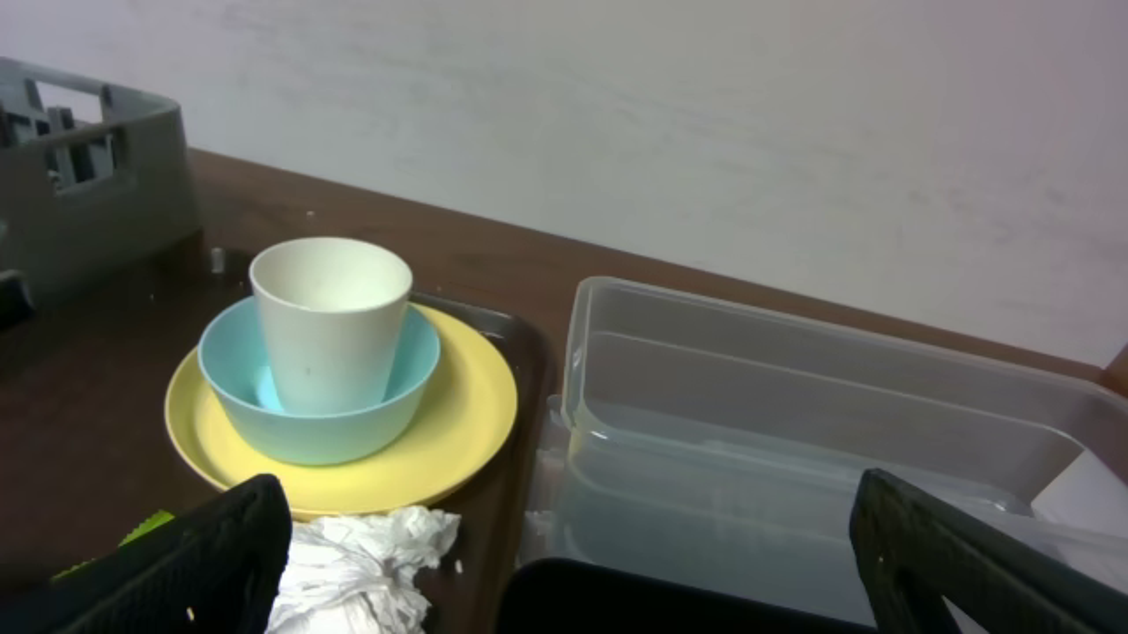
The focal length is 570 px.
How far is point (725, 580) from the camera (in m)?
0.25
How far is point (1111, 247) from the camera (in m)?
0.55
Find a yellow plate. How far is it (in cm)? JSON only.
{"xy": [409, 474], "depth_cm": 29.0}
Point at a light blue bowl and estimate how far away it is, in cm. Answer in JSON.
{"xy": [335, 439], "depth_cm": 27.7}
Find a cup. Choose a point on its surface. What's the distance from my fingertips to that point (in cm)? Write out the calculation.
Where the fingertips would meet: pixel (557, 524), depth ≈ 9.5 cm
Cup: pixel (330, 282), depth ≈ 30.5 cm
Ahead = object depth − fingertip depth = 30.5 − 9.5 = 21.0 cm
Right of the fingertips ≈ -12.2 cm
Down from the fingertips ≈ -5.2 cm
Straight-line distance = √(ahead² + right² + down²) = √(21.0² + (-12.2)² + (-5.2)²) = 24.8 cm
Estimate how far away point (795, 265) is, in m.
0.60
